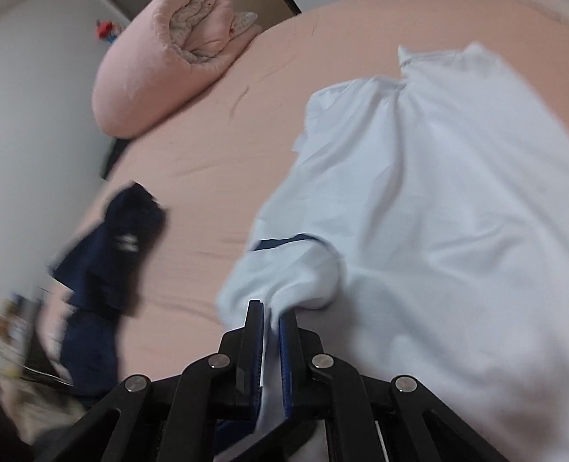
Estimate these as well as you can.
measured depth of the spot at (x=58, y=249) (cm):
139.1
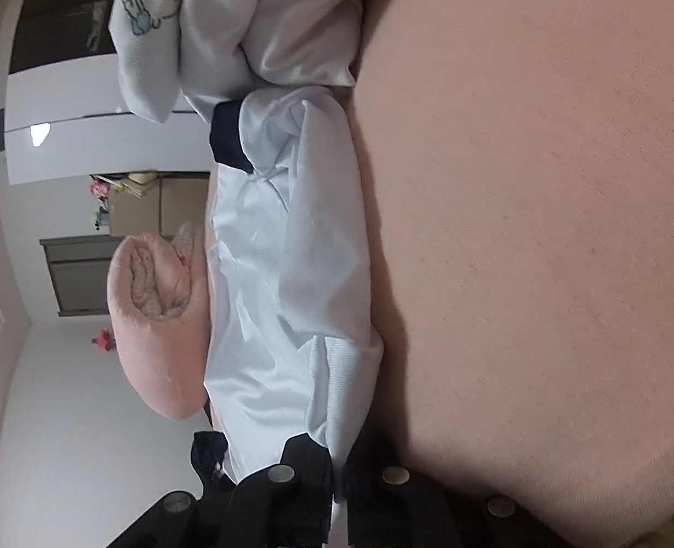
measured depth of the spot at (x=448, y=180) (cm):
7.2
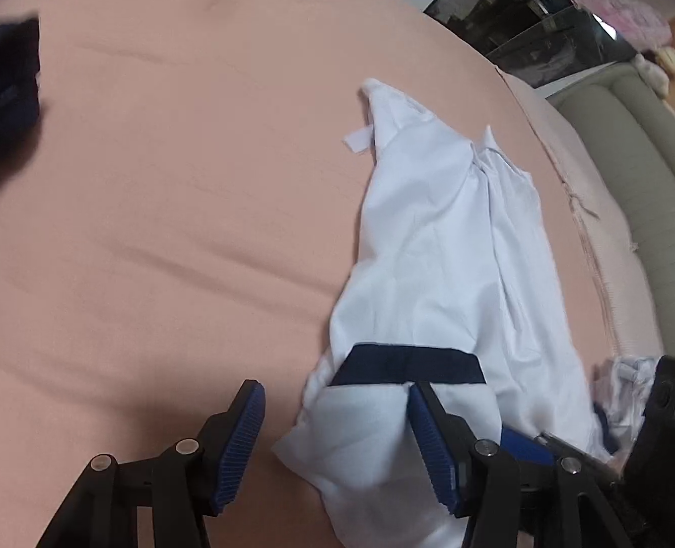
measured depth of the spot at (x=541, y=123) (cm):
68.0
